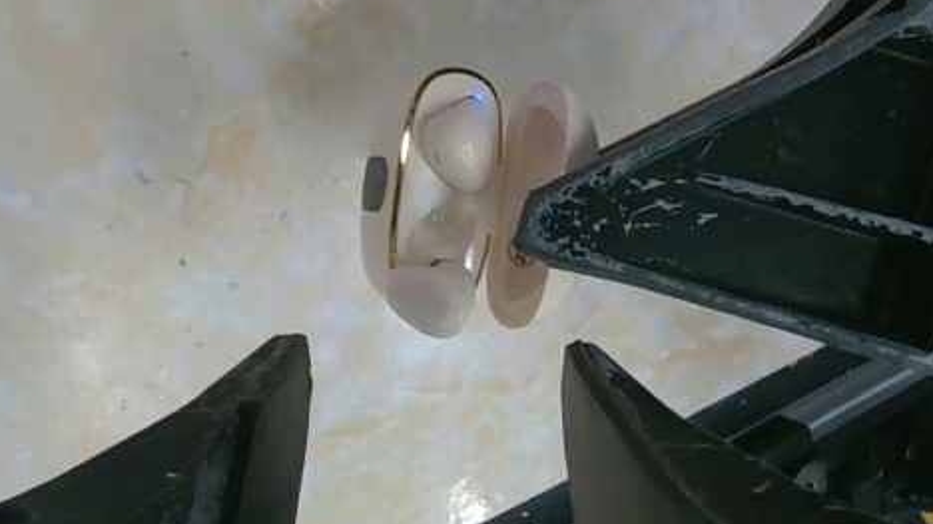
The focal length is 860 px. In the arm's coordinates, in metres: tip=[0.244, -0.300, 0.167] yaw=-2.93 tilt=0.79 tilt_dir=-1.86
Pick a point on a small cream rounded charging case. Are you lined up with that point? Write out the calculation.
Small cream rounded charging case: at (459, 162)
Spot straight below the gripper: (231, 230)
Gap right in the image ≈ 0.021 m
Gap up in the image ≈ 0.032 m
Image right, in the arm's axes = (cos(yaw), sin(yaw)) = (cos(-2.93), sin(-2.93)) = (-0.978, -0.210)
Image up, in the arm's axes = (-sin(yaw), cos(yaw)) = (0.210, -0.978)
Move = gap right * image right + gap up * image up = 0.021 * (-0.978, -0.210) + 0.032 * (0.210, -0.978) = (-0.014, -0.036) m
New position = tip + move = (0.244, -0.300) + (-0.014, -0.036) = (0.230, -0.336) m
Distance to move = sqrt((-0.014)^2 + (-0.036)^2) = 0.039 m
Lined up (within 0.02 m)? 0.039 >= 0.02, so no
